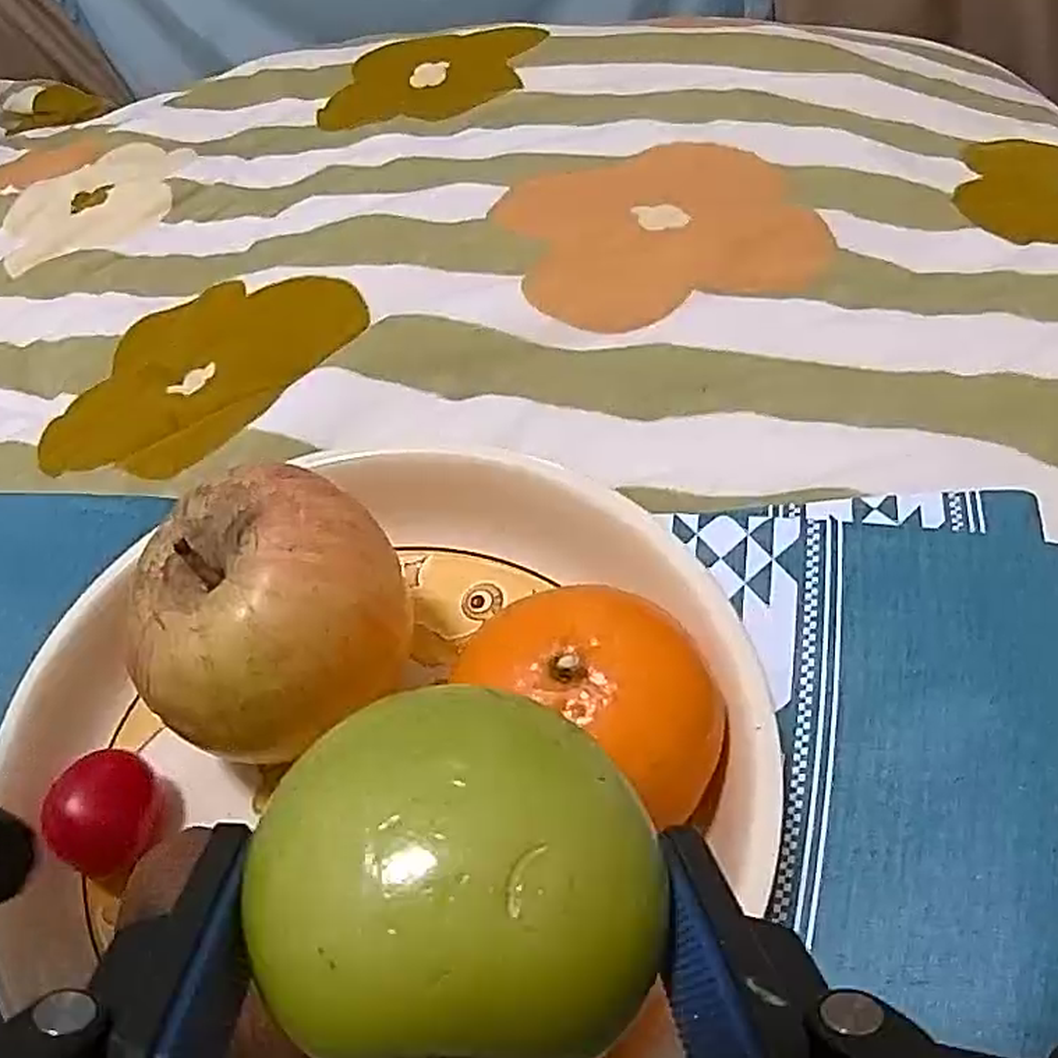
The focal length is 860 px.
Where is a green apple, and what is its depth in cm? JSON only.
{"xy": [452, 902], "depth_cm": 8.7}
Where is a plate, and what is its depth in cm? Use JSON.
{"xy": [484, 531], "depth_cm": 23.9}
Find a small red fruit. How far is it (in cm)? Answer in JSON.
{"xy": [103, 802], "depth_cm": 20.3}
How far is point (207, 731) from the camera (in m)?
0.186
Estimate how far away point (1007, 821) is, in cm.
16.8
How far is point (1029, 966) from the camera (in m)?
0.149
